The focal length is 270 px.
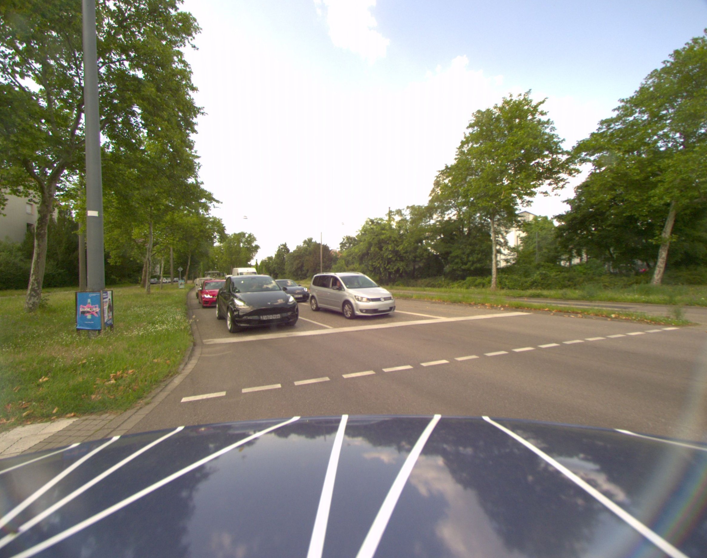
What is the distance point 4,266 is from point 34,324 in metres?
29.2

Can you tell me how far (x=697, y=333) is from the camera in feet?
23.3

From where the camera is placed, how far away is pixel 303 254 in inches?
2721

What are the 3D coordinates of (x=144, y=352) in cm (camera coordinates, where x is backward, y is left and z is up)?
(-528, 412, -145)

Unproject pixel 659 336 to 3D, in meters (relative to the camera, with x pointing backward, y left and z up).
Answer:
(-6.93, -7.50, -1.39)

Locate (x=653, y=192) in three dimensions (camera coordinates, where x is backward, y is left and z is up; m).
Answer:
(-15.25, -16.19, 4.66)

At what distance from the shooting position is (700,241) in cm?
2535

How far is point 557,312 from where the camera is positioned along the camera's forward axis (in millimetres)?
9535

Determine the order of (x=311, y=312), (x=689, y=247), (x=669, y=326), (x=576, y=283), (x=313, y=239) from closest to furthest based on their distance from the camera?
(x=669, y=326), (x=311, y=312), (x=576, y=283), (x=689, y=247), (x=313, y=239)

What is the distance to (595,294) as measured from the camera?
618 inches

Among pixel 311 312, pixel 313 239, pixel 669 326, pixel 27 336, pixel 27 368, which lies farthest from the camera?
pixel 313 239

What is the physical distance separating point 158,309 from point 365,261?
25.2 meters

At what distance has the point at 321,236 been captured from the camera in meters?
61.7

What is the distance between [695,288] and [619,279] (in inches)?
160

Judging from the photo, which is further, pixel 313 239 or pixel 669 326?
pixel 313 239

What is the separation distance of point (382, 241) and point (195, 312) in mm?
21901

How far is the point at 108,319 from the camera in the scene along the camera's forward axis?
668 centimetres

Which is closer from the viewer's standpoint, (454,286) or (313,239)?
(454,286)

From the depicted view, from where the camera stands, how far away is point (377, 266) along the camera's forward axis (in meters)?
32.5

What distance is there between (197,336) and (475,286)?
23.9 m

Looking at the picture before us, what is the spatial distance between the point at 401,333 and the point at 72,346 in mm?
7678

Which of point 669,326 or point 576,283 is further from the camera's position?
point 576,283

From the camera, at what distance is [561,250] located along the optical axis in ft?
88.4
